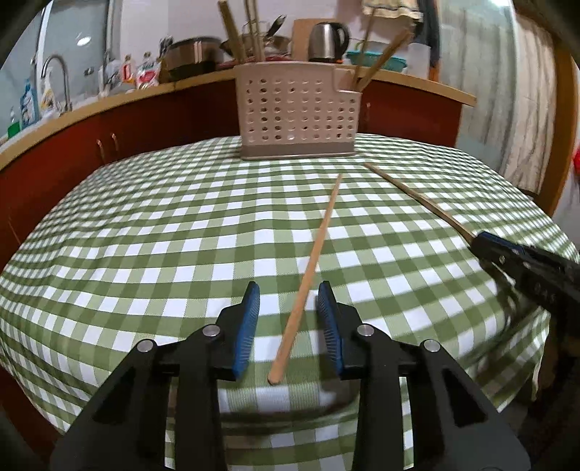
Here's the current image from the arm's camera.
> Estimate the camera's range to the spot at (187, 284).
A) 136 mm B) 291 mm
A)
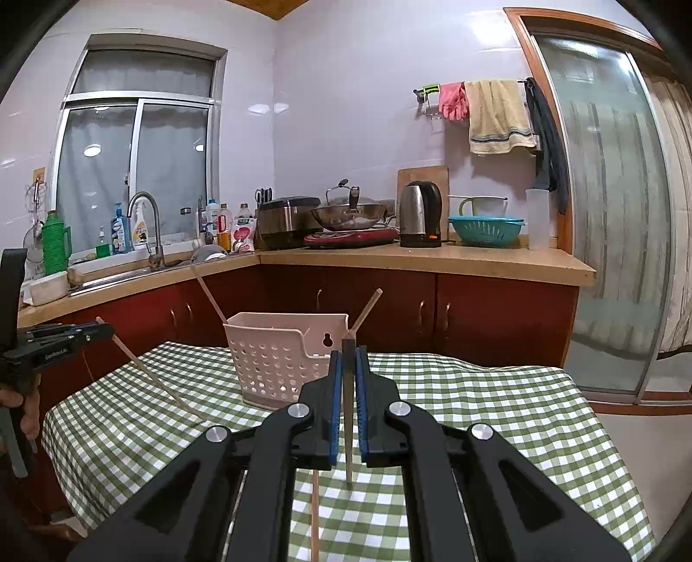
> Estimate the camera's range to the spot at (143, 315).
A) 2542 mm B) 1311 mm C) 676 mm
C)
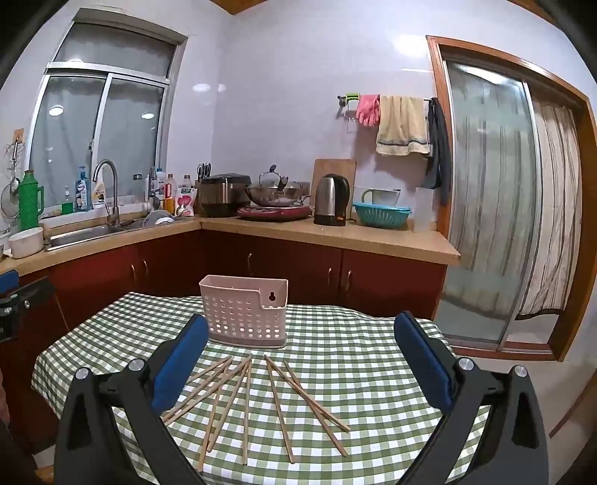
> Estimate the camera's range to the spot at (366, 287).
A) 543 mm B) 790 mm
B)
